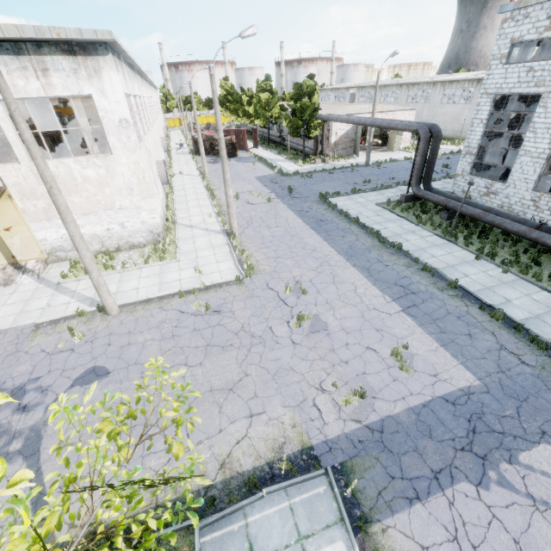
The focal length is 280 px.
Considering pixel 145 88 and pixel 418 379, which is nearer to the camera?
pixel 418 379

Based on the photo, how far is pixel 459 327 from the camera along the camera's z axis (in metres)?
10.3

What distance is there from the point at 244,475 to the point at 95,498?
352cm

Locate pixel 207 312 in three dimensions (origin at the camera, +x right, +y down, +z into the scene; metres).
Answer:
(-2.86, 1.58, 11.64)

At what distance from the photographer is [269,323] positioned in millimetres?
11016

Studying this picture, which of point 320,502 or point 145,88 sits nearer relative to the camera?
point 320,502

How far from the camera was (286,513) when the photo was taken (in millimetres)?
6016

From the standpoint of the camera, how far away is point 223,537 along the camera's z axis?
18.8 ft

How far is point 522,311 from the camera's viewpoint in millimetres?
10859

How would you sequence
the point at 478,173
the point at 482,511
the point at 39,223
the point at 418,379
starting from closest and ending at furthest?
1. the point at 482,511
2. the point at 418,379
3. the point at 39,223
4. the point at 478,173

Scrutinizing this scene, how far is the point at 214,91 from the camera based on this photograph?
13672mm

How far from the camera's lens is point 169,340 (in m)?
10.5

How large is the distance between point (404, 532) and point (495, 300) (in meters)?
9.71

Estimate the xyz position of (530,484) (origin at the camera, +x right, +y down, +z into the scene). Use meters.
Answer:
(5.78, 4.73, 6.24)

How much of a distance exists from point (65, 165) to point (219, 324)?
1160 centimetres

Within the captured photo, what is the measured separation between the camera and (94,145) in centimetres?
1730

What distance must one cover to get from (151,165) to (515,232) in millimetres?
22398

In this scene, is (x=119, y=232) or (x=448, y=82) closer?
(x=119, y=232)

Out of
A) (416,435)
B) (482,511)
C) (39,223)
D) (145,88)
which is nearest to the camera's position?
(482,511)

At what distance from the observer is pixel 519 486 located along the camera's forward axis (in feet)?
20.4

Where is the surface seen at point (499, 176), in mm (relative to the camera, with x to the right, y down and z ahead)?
(18698, -8290, 22969)

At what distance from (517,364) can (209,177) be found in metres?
30.5

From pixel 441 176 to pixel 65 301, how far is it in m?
31.5
